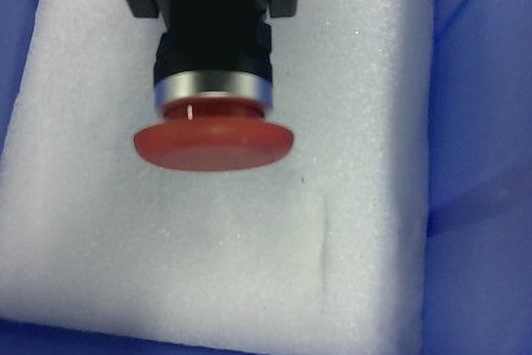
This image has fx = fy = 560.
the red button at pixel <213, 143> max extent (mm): 41
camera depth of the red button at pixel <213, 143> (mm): 139
